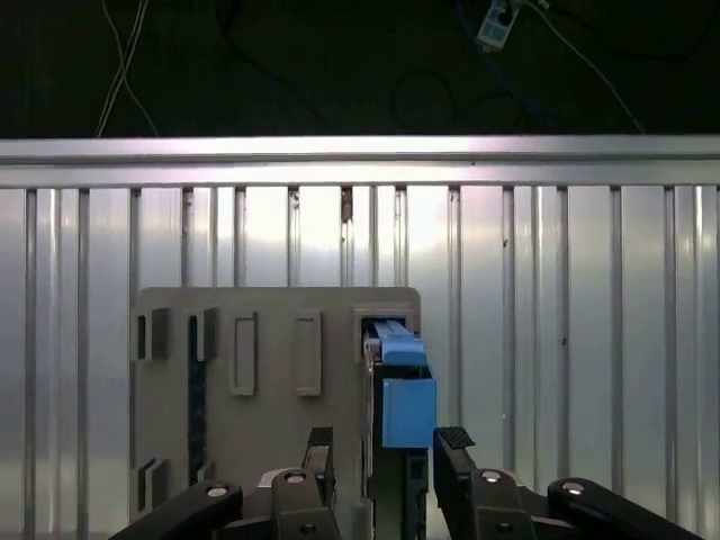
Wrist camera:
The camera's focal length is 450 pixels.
Q1. Which one is deeper in the image, the spot at [240, 233] or the spot at [170, 117]?
A1. The spot at [170, 117] is more distant.

Q2. What depth would a depth sensor at the camera report for the spot at [669, 312]? Use millimeters.
A2. 326 mm from the camera.

Q3. Give the depth of the spot at [428, 296] relative to the camera. Use millimeters.
A3. It's 330 mm away.

Q4. what is distance of the spot at [709, 406] to the camera
Use millimeters.
A4. Somewhere near 323 mm.

Q5. distance camera the spot at [317, 183]
Use millimeters.
A5. 334 mm, roughly.

Q6. Compute the depth of the spot at [449, 248] in camera coordinates. Use millimeters.
A6. Estimated at 332 mm.

Q7. For the log: distance between the spot at [709, 406] and the spot at [240, 233]? Use millimeters.
A7. Somewhere around 369 mm.

